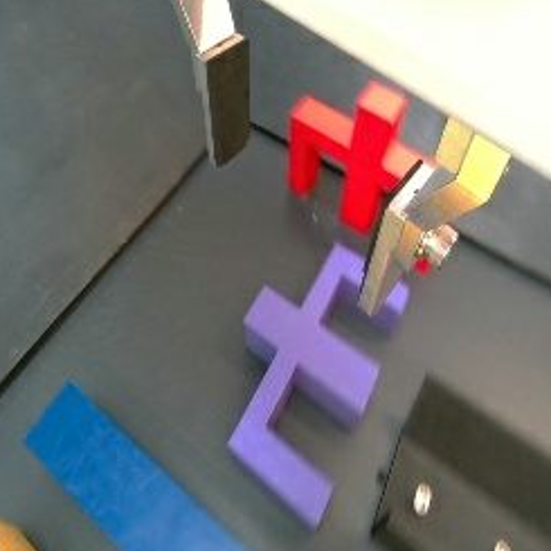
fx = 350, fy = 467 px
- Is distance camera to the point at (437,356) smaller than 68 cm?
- yes
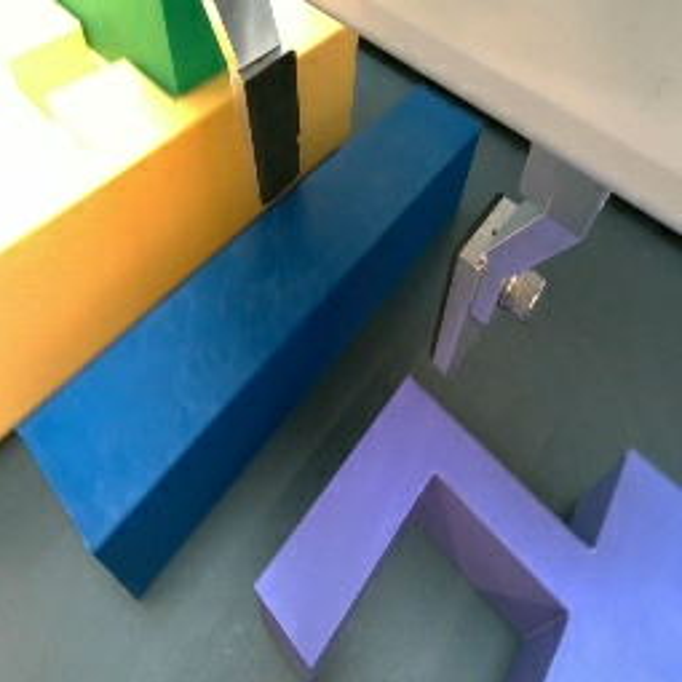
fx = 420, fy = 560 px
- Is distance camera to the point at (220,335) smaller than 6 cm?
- no
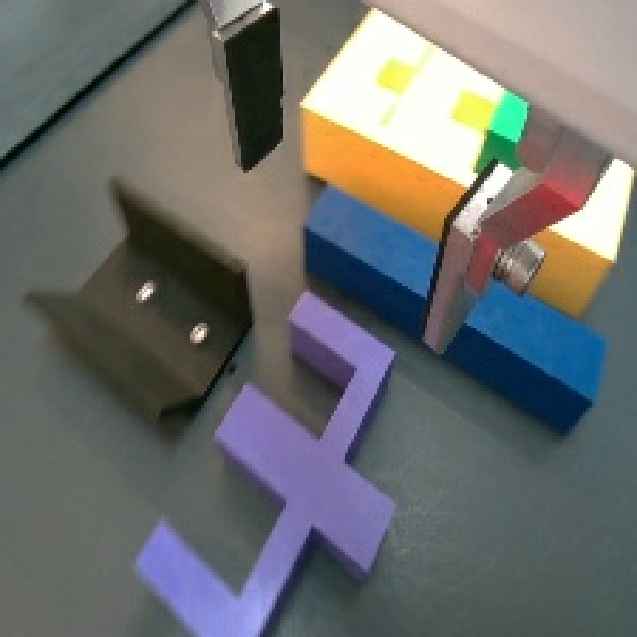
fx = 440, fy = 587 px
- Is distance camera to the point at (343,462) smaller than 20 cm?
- no
